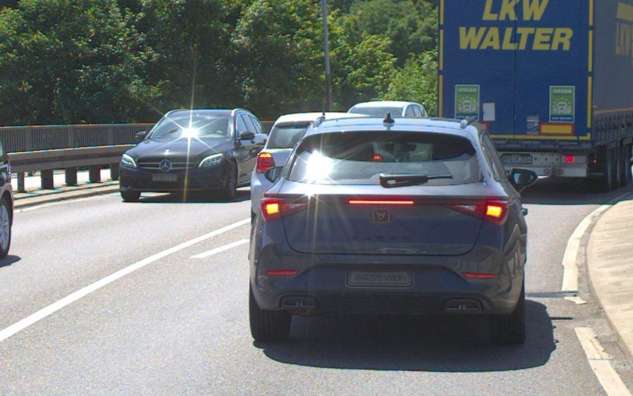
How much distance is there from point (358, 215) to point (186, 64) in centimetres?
4932

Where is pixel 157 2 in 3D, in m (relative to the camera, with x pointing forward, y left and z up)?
(63.91, 4.92, 6.03)

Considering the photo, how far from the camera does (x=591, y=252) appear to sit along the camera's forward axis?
21655mm

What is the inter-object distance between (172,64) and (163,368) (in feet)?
162

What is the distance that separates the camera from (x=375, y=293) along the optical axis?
12027 millimetres

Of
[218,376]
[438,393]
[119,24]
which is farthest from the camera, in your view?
[119,24]

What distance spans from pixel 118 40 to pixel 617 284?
152 feet

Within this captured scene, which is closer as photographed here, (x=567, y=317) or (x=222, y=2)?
(x=567, y=317)

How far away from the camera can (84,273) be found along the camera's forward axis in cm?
1892

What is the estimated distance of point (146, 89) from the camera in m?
59.1

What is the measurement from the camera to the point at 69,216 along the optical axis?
28.7 meters

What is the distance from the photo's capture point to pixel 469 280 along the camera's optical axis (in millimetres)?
11935

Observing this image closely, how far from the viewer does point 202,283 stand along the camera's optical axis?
17.9 meters

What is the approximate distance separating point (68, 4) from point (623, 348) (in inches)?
1916

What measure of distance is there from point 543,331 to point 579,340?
24.3 inches

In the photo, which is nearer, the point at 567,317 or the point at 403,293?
the point at 403,293

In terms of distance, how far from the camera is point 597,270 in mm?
18971

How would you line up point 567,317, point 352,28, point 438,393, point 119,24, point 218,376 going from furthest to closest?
point 352,28, point 119,24, point 567,317, point 218,376, point 438,393

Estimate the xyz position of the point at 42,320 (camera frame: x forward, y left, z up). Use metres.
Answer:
(14.94, 1.98, -0.88)

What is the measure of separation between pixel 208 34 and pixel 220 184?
101 feet

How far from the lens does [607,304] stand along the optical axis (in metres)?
15.8

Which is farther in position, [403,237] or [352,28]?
[352,28]

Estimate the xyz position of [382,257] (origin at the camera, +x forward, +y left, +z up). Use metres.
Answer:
(11.95, -0.38, -0.34)
